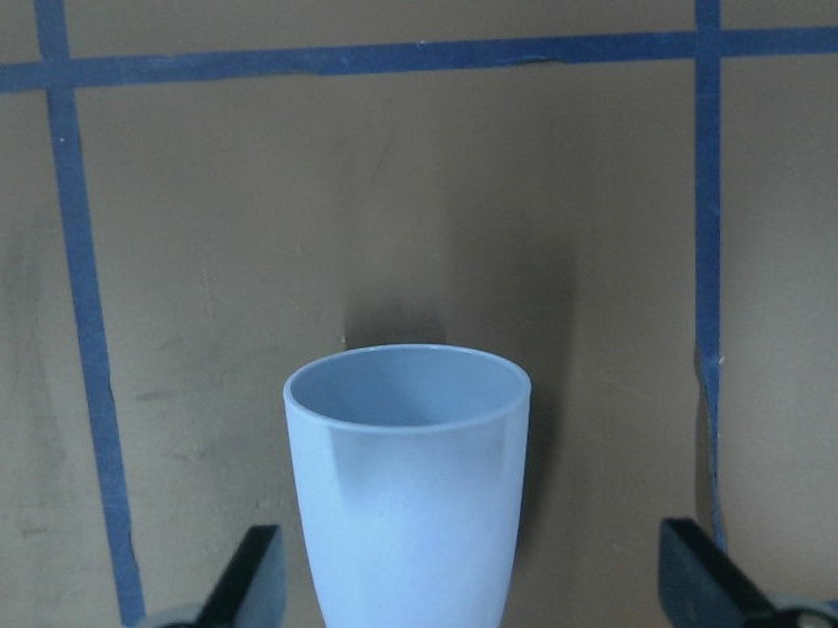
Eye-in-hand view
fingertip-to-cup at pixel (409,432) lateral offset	left by 1.5 cm
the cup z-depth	16.5 cm
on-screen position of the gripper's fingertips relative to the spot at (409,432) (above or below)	below
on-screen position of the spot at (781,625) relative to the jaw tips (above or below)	below
